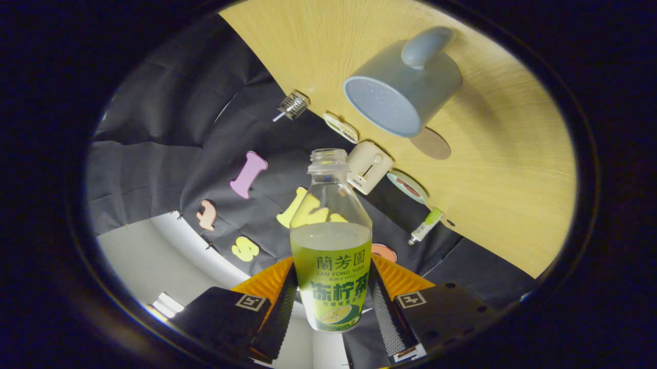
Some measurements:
Out of the surface at (242, 258) and the uncapped bottle @ (331, 256), which is closer in?
The uncapped bottle @ (331, 256).
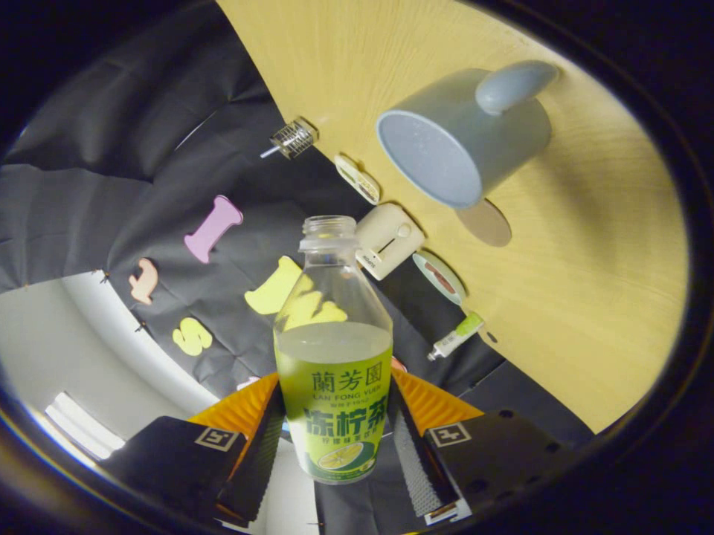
Out of the tan round coaster @ (486, 223) and the cream box @ (389, 239), which is closer in?
The tan round coaster.
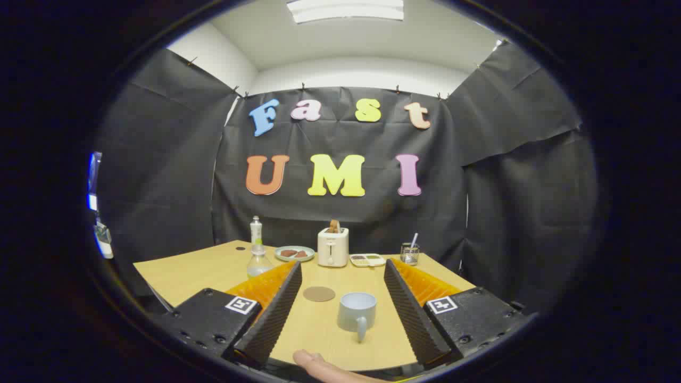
Out of the surface at (333, 235) and the coaster @ (320, 293), which is closer in?
The coaster @ (320, 293).
